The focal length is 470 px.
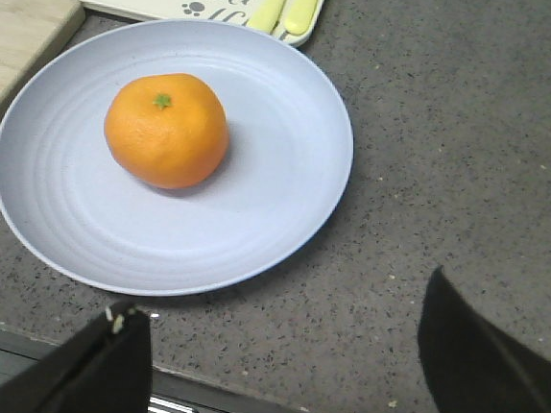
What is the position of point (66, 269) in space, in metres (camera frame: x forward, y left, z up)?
(0.255, 0.112, -0.034)

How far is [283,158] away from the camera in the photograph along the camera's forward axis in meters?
0.332

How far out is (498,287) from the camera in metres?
0.290

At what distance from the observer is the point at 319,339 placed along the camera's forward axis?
268mm

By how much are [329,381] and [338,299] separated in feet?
0.155

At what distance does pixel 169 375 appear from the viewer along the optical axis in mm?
258

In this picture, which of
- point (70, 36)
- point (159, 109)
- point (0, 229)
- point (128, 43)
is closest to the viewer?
point (159, 109)

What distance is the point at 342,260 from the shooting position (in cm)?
29.6

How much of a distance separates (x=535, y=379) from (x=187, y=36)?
35.1cm

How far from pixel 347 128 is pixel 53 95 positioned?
20.8 cm

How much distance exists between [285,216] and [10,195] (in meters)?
0.168

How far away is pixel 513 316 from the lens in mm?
281

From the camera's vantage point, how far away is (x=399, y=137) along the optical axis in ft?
1.155

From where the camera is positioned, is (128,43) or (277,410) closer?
(277,410)

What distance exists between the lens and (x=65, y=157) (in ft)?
1.077

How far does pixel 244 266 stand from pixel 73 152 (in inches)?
6.08

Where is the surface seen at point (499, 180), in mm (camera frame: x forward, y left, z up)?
(335, -157, 19)

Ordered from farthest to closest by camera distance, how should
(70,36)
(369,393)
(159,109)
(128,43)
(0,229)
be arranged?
(70,36)
(128,43)
(0,229)
(159,109)
(369,393)

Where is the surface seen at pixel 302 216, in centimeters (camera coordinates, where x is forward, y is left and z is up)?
(29.6, -1.7, -0.6)

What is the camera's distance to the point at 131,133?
0.273 metres

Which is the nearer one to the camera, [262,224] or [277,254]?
[277,254]

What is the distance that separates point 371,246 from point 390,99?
0.439 feet
